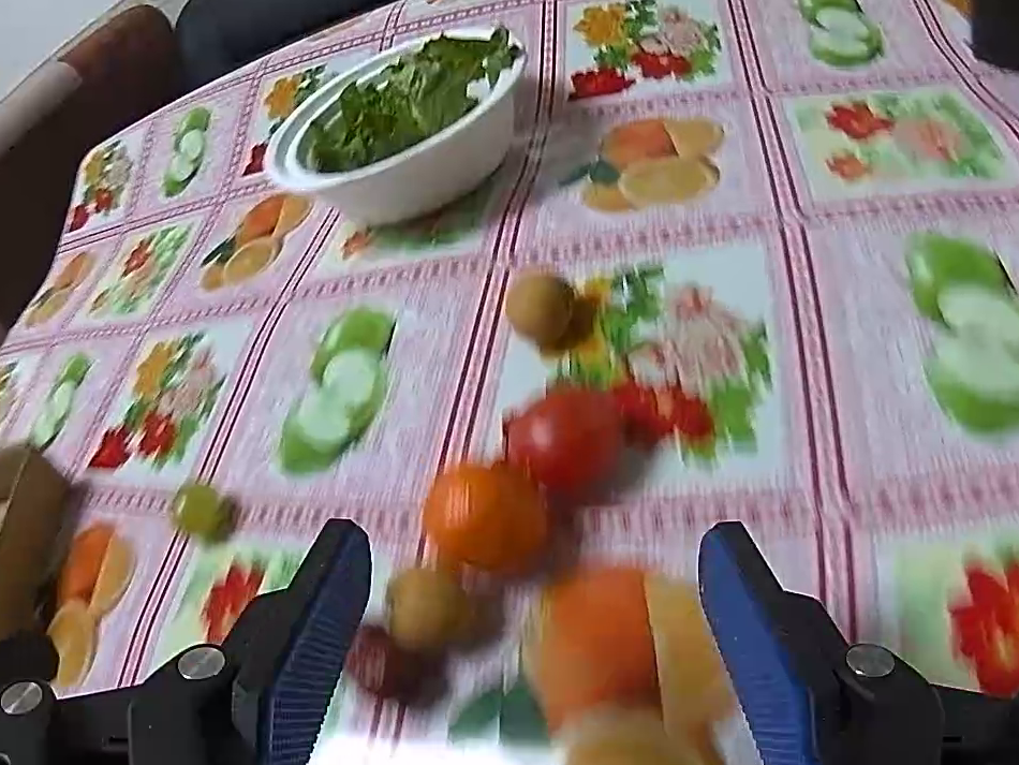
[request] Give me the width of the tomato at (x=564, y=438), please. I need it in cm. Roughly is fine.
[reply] Roughly 3 cm.
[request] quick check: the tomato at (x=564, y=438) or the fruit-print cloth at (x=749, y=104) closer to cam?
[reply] The tomato is closest.
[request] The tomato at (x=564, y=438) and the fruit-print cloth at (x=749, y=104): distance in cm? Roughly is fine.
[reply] ~23 cm
